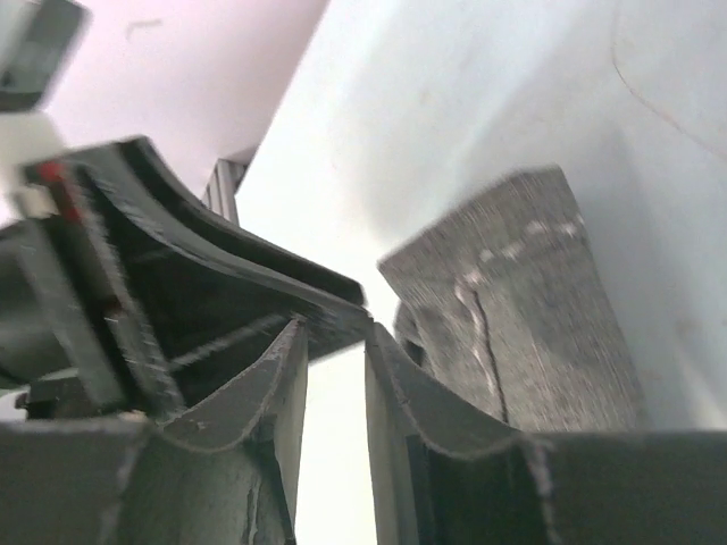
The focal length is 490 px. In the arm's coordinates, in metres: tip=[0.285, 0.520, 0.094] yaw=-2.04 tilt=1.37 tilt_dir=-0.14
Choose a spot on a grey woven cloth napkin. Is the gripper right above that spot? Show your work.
Grey woven cloth napkin: pixel (508, 329)
Where the gripper would land: (460, 342)
Error right in the image ≈ 0.020 m
Error up in the image ≈ 0.002 m
Image right, in the arm's axes = (cos(yaw), sin(yaw)) = (cos(-2.04), sin(-2.04)) = (-0.452, -0.892)
Image up, in the arm's axes = (-sin(yaw), cos(yaw)) = (0.892, -0.452)
Move = error right * image right + error up * image up = 0.020 * (-0.452, -0.892) + 0.002 * (0.892, -0.452) = (-0.007, -0.019) m
New position = tip + move = (0.285, 0.520) + (-0.007, -0.019) = (0.278, 0.501) m
Distance to move = sqrt((-0.007)^2 + (-0.019)^2) = 0.02025 m
Lined up (within 0.02 m)? 0.02025 >= 0.02, so no
